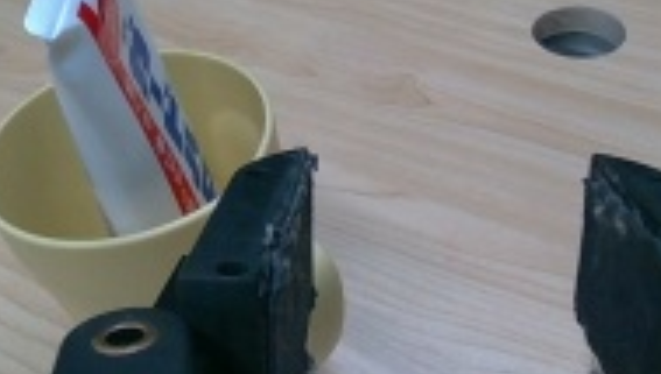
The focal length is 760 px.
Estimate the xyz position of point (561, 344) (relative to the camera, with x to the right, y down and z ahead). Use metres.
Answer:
(0.084, 0.057, 0.270)

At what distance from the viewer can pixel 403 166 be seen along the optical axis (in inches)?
13.68

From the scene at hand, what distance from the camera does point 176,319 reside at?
0.073m

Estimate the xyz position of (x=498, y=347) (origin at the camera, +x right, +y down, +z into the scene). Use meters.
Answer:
(0.062, 0.059, 0.273)

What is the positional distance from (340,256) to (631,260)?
231 millimetres

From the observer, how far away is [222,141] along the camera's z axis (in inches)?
10.68

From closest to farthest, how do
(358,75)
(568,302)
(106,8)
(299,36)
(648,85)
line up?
(106,8), (568,302), (648,85), (358,75), (299,36)

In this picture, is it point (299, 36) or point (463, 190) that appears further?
point (299, 36)

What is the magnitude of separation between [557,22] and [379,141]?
0.144 m

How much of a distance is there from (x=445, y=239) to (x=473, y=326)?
0.146 feet

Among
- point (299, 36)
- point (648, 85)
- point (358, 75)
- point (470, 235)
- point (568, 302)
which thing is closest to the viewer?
point (568, 302)

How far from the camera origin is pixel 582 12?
420mm

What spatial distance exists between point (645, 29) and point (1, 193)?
326 mm

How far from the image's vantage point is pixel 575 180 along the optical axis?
327mm

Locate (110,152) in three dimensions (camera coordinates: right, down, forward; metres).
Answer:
(-0.054, -0.009, 0.192)

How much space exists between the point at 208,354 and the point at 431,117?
304mm

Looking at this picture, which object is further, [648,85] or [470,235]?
[648,85]

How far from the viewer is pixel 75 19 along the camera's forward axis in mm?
171

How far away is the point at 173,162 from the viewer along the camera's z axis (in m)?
0.211

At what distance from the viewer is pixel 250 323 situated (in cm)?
7.4

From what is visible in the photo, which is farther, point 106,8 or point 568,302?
point 568,302

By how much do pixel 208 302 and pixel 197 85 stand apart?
0.194 metres

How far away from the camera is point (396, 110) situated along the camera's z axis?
37.7 centimetres
